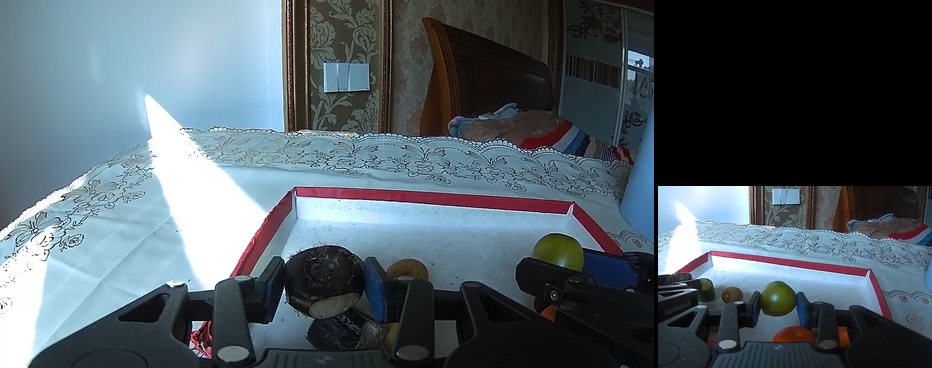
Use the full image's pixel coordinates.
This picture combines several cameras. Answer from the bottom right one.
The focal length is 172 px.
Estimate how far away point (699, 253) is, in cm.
40.6
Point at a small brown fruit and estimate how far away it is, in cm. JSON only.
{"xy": [732, 294], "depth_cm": 22.4}
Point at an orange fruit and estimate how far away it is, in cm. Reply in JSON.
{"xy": [795, 334], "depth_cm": 15.0}
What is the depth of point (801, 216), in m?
1.019
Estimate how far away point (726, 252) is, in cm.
32.7
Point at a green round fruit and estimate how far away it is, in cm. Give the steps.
Pixel: (778, 301)
Opposite edges: (778, 280), (778, 316)
Size in pixels = 316 - 280 = 36 px
Real size: about 2.9 cm
Depth = focal length * real size / size in pixels = 172 * 2.9 / 36 = 13.9 cm
